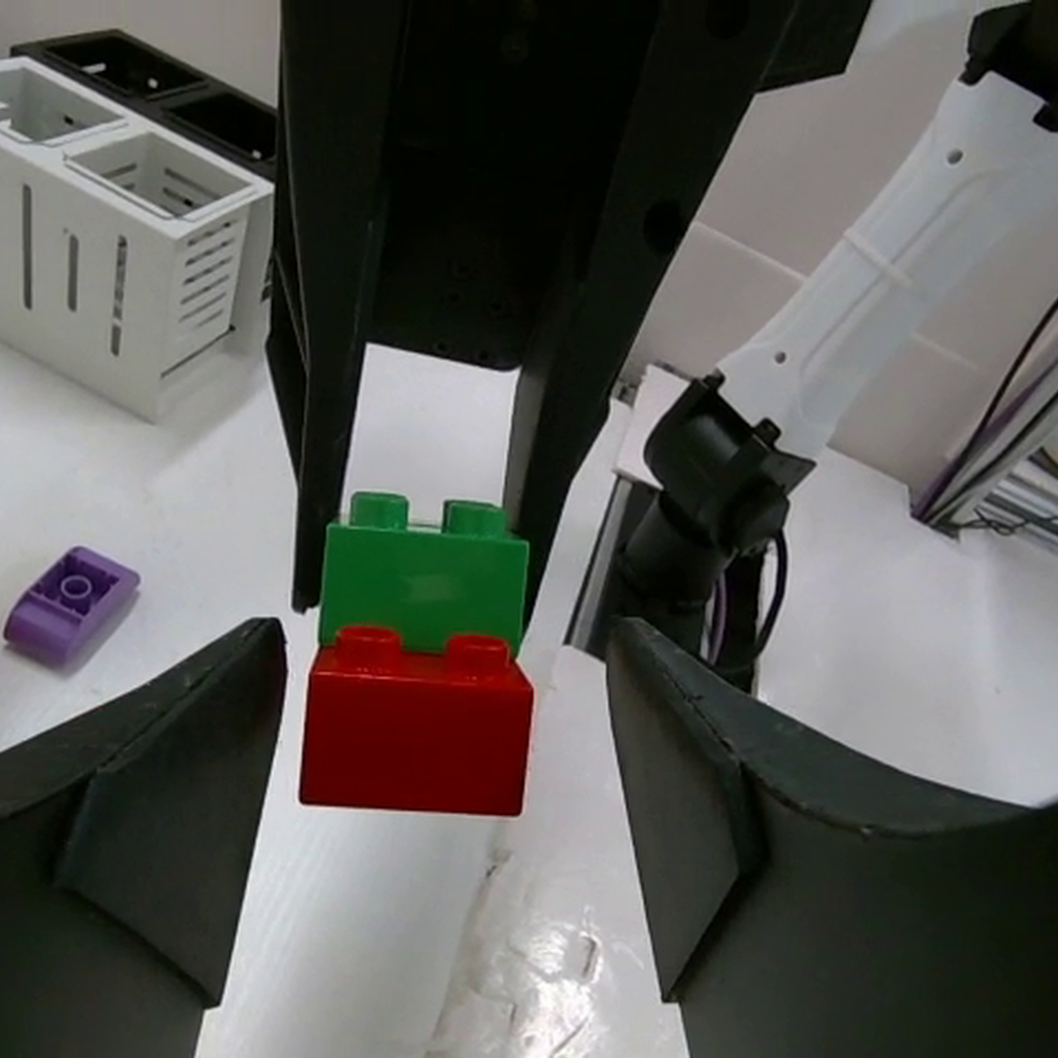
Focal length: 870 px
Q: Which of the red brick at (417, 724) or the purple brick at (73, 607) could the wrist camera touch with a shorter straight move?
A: the red brick
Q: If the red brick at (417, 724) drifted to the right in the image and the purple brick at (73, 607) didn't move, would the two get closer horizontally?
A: no
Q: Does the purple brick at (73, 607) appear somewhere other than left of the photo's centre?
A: no
